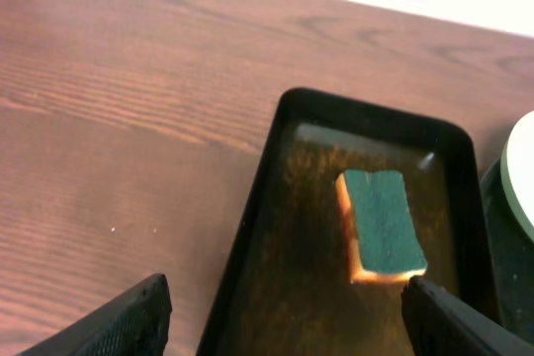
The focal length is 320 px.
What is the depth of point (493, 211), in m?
0.303
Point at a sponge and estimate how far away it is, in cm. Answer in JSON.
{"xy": [387, 258], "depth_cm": 23.2}
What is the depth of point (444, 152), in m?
0.325
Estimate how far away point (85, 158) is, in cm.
28.7
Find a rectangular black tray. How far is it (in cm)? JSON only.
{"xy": [292, 311], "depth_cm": 23.2}
